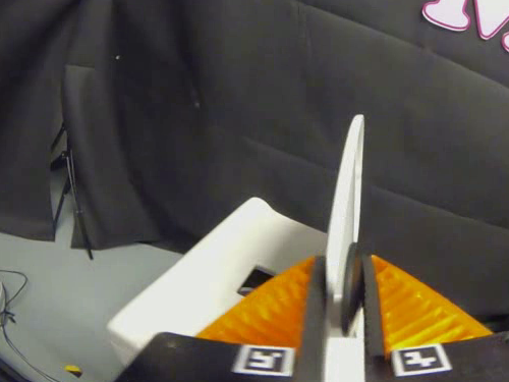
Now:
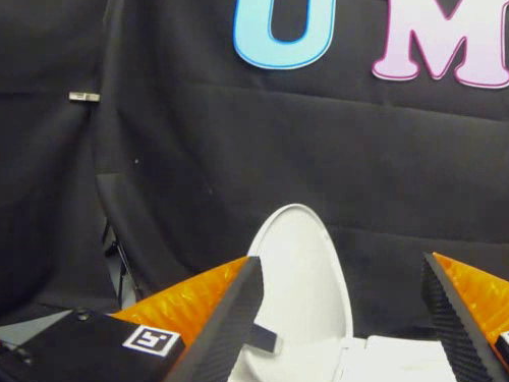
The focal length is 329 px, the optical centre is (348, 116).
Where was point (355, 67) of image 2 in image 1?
[404, 4]
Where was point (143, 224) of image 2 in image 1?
[105, 134]
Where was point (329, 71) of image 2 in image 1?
[374, 1]
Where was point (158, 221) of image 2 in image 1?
[123, 133]
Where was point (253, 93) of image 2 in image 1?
[283, 1]
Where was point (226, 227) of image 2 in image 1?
[201, 151]
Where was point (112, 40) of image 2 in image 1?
out of view
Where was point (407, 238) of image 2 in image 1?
[404, 199]
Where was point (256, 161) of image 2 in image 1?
[259, 80]
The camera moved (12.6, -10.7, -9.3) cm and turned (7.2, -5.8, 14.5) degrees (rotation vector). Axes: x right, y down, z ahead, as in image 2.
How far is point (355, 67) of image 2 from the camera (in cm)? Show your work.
Same point in image 1: (404, 4)
Lens distortion: too large to triangulate
Estimated depth ≈ 90.1 cm
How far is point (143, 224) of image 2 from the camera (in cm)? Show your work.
Same point in image 1: (105, 134)
Lens distortion: too large to triangulate
Estimated depth ≈ 105.9 cm
